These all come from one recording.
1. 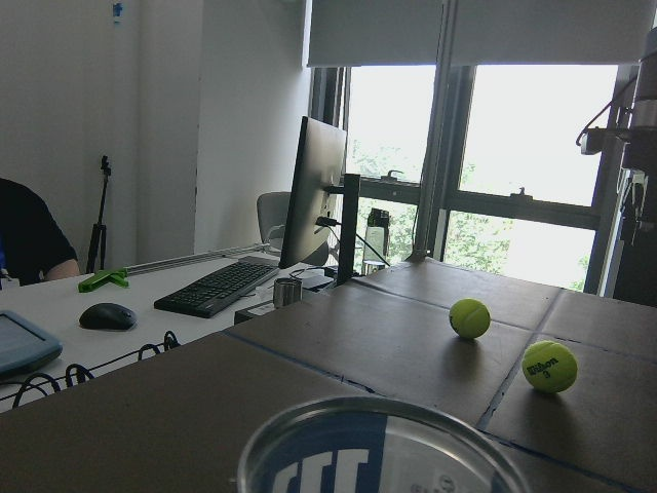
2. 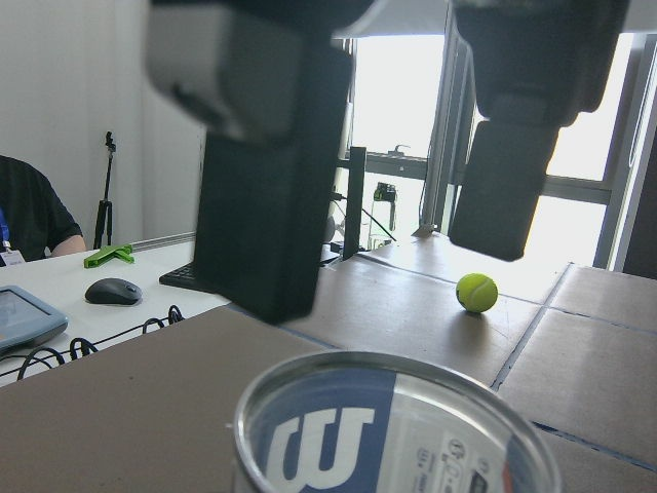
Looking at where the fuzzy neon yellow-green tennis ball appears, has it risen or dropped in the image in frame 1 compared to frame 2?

Dropped.

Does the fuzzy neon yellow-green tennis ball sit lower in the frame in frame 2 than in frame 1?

No.

